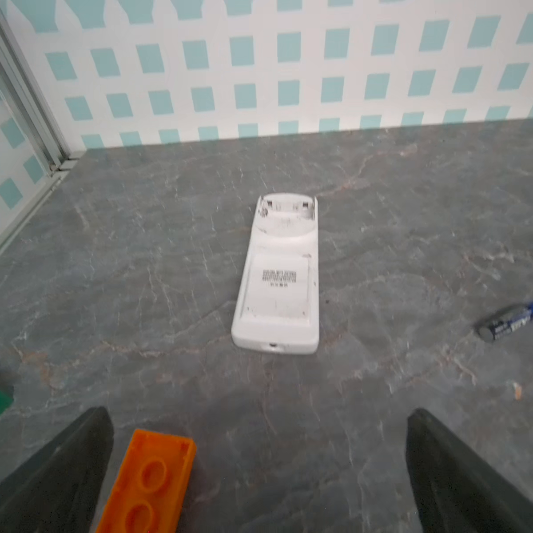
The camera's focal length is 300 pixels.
To set a block down between the orange brick near (149,487) and the white remote in the image, which side of the white remote should it go on, left or right? Left.
Scanning this photo from bottom to top, which do you reach first, the orange brick near (149,487) or the white remote? The orange brick.
In a left-right mirrored copy of the photo, which side of the orange brick near (149,487) is the white remote on, right or left? Left.
With y measured downward from the top of the image, whose center has the higher y number, the white remote or the orange brick near (149,487)? The orange brick.
